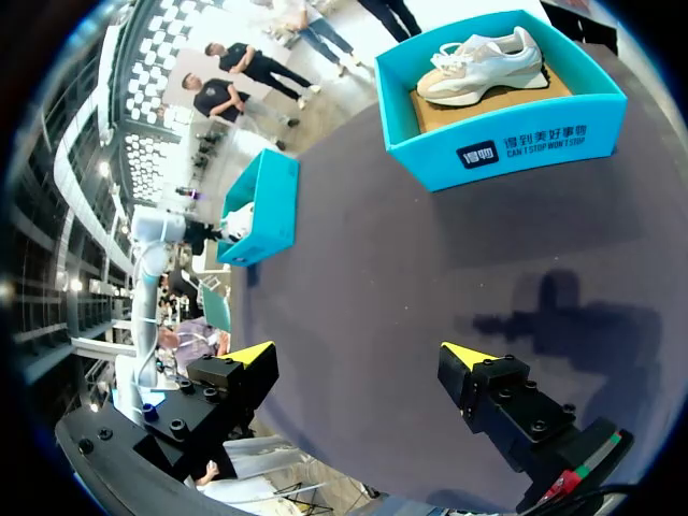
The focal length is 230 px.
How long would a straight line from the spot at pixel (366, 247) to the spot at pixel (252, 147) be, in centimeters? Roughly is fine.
418 cm
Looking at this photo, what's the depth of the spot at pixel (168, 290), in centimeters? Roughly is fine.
289 cm
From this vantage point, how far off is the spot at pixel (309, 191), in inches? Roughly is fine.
24 in
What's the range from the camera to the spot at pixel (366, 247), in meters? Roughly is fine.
0.46 m
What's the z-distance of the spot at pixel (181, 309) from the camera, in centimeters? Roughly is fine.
373 cm
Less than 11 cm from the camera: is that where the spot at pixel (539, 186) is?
no
